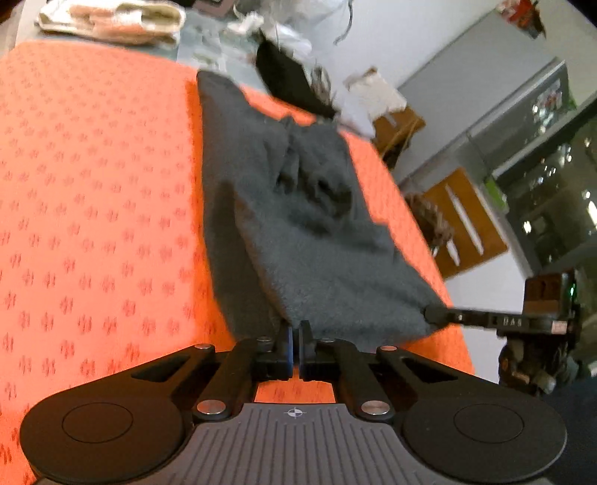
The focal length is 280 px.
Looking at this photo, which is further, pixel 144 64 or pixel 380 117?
pixel 380 117

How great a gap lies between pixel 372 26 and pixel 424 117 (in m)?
0.543

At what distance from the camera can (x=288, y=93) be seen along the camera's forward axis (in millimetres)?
449

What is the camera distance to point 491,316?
0.749ft

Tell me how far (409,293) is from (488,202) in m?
1.662

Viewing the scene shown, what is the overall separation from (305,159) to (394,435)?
307 mm

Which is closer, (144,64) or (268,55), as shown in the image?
(144,64)

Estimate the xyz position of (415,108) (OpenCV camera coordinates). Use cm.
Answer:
(64.5, -80.9, 122.9)

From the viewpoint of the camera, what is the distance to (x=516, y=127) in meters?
0.978

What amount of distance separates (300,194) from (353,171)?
0.411 ft

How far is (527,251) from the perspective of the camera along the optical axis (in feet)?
4.201

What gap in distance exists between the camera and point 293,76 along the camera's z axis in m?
0.491

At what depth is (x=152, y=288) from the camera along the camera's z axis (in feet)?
0.594

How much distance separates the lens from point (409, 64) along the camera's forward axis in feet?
3.767

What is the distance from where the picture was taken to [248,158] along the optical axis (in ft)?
0.843

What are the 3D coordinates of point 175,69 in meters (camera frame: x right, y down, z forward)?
(-0.185, -0.295, 0.328)

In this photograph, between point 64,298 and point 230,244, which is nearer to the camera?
point 64,298

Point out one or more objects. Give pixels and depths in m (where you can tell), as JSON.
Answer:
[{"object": "orange patterned tablecloth", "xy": [93, 186], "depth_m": 0.182}, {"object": "black garment", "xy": [287, 86], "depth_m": 0.444}, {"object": "dark grey garment", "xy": [298, 231]}]
